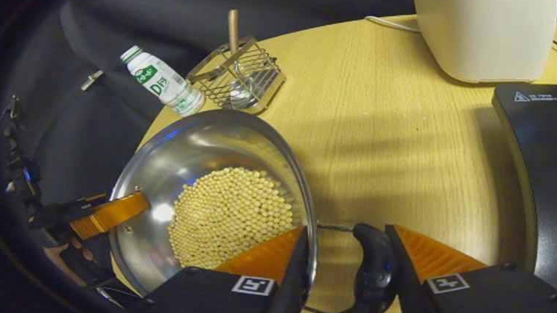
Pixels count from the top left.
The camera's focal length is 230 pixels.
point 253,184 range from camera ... 22.4cm.
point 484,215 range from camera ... 11.1cm.
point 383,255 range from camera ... 9.2cm.
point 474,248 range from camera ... 10.3cm.
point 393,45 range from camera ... 26.9cm.
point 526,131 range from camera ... 8.0cm.
